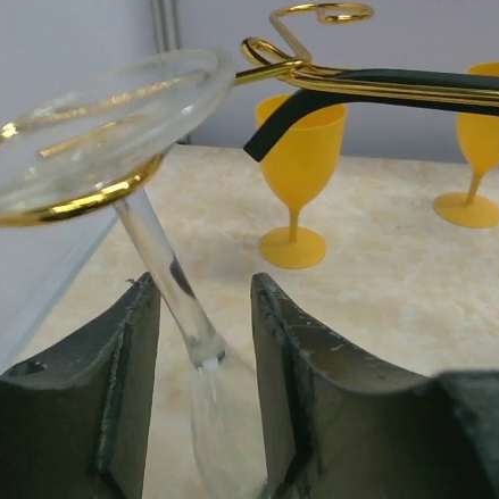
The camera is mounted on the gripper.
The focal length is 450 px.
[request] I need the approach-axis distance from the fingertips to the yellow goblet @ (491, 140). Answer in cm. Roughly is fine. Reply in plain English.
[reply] The yellow goblet @ (491, 140) lies ahead of the gripper tips, along the gripper axis, by 29cm.
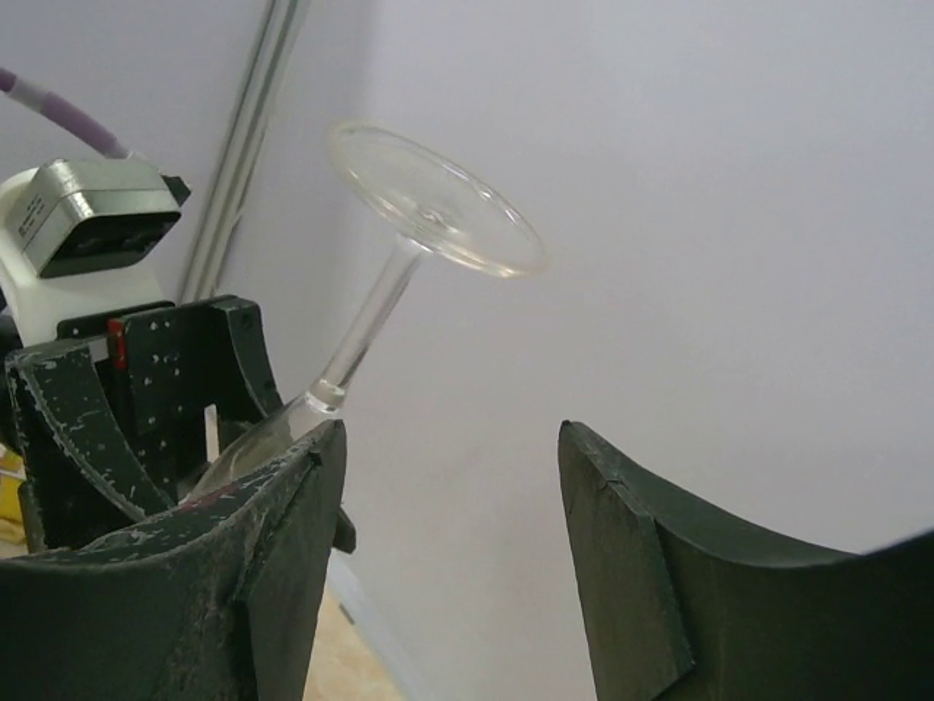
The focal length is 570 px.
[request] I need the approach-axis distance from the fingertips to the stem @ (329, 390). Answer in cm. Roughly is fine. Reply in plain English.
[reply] The stem @ (329, 390) lies ahead of the gripper tips, along the gripper axis, by 3cm.
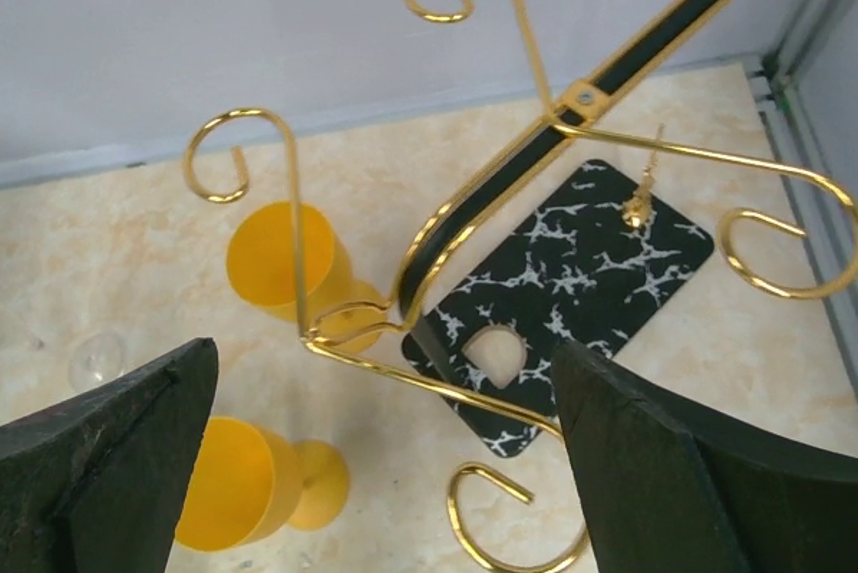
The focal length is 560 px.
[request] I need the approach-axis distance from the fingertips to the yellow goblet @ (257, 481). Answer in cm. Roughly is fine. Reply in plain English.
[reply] The yellow goblet @ (257, 481) lies ahead of the gripper tips, along the gripper axis, by 6cm.
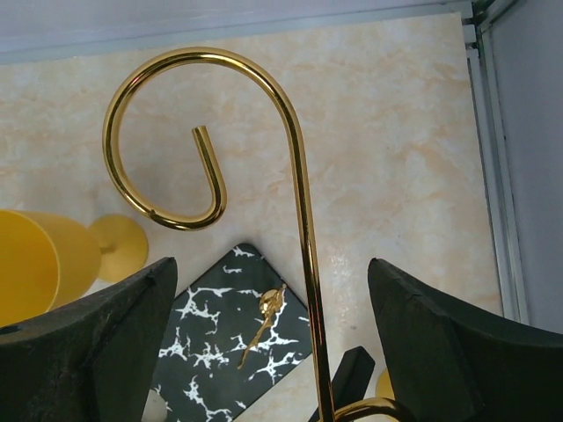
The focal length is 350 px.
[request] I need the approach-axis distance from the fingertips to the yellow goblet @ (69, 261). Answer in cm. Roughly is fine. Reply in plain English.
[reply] The yellow goblet @ (69, 261) lies ahead of the gripper tips, along the gripper axis, by 4cm.
